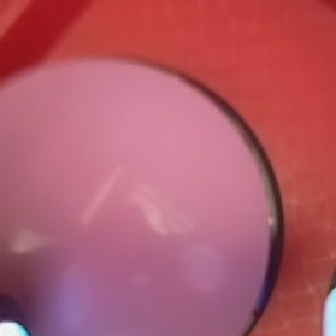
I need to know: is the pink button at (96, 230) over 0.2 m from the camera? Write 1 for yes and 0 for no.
0

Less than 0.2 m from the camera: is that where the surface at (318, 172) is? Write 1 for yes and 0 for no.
1

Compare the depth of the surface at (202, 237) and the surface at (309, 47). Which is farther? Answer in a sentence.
Comparing how far the surface at (202, 237) and the surface at (309, 47) are from the camera, the farther is the surface at (309, 47).

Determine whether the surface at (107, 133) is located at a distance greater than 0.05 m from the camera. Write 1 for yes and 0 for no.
1

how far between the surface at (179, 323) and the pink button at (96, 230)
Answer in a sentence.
The actual distance between the surface at (179, 323) and the pink button at (96, 230) is close to 0.025 m.

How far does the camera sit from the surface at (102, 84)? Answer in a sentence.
Looking through the camera, the surface at (102, 84) is about 0.083 m away.

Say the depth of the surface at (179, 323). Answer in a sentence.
Relative to the camera, the surface at (179, 323) sits at a depth of 0.077 m.

